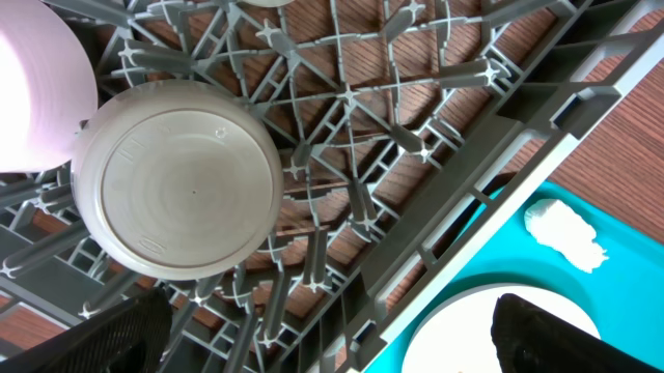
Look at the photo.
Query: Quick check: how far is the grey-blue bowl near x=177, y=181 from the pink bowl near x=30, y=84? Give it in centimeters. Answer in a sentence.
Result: distance from the grey-blue bowl near x=177, y=181 to the pink bowl near x=30, y=84 is roughly 10.9 cm
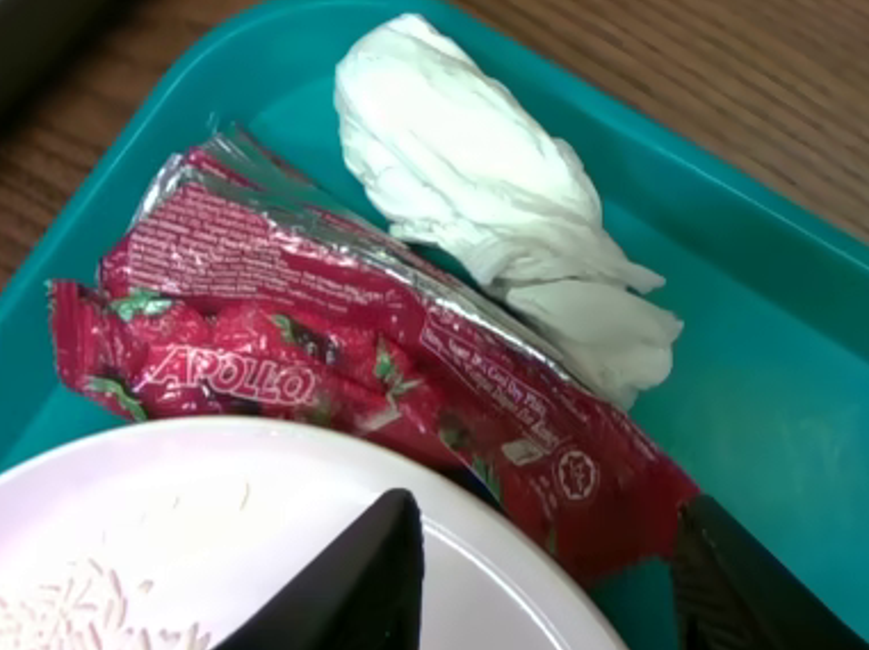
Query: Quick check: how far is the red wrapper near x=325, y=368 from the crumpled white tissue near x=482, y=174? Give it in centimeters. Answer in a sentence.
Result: distance from the red wrapper to the crumpled white tissue is roughly 4.9 cm
